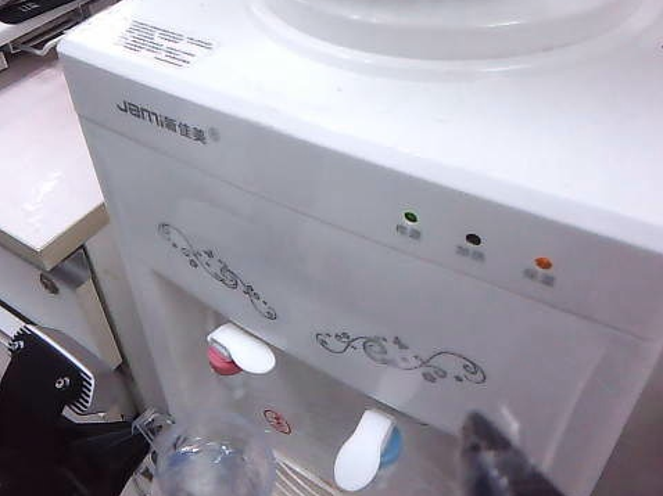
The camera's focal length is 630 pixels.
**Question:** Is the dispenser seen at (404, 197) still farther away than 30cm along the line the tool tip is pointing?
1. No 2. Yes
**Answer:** 1

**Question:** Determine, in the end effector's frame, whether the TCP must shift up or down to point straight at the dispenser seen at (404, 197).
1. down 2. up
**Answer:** 1

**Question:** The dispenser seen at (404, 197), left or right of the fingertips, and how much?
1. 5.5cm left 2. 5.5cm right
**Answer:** 2

